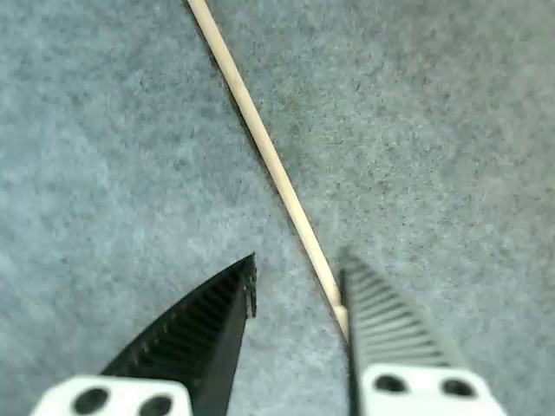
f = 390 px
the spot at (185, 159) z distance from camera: 14.1 cm.
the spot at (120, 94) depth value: 13.5 cm.
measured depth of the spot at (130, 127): 13.6 cm.
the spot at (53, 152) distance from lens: 13.0 cm.
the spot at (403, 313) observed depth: 9.9 cm.
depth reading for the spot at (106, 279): 13.5 cm.
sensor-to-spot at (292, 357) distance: 15.3 cm.
